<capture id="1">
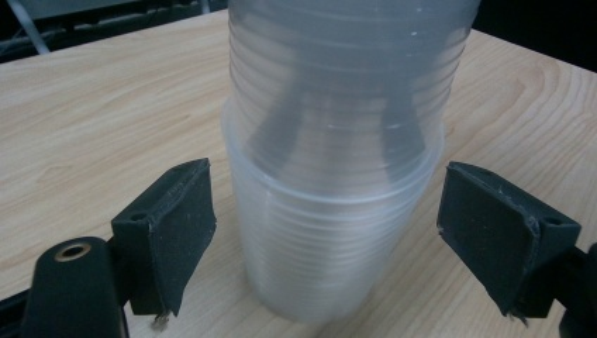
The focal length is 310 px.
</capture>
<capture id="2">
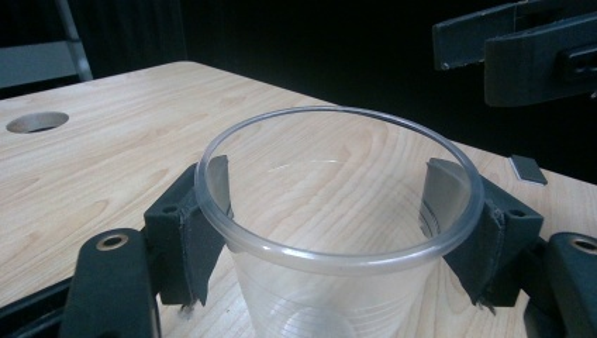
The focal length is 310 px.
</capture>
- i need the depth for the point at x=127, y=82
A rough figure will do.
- Somewhere near 0.41 m.
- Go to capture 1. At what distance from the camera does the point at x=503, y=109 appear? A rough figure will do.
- The camera is 0.28 m from the point at x=503, y=109.
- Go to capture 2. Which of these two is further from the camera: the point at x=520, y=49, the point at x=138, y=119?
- My answer is the point at x=138, y=119.
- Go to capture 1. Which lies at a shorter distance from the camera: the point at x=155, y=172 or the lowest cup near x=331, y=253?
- Going with the lowest cup near x=331, y=253.
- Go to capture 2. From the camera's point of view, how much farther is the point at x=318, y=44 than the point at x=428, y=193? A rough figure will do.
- It's 0.77 m deeper.
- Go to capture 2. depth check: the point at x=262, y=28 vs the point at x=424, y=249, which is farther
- the point at x=262, y=28
